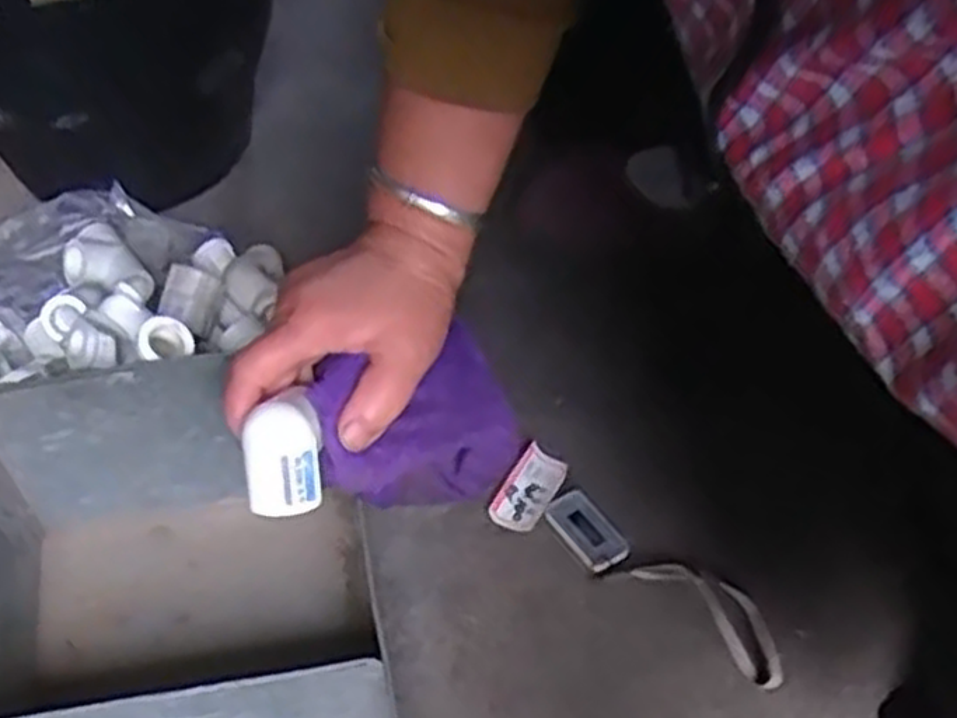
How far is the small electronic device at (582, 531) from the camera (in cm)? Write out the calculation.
Edge pixels: (556, 498), (617, 566)
Real size ≈ 5.4 cm
Size in pixels = √((617 − 556)² + (566 − 498)²) = 91 px
Focal length ≈ 1010 px
Distance = focal length × real size ÷ size in pixels = 1010 × 5.4 ÷ 91 = 59.9 cm
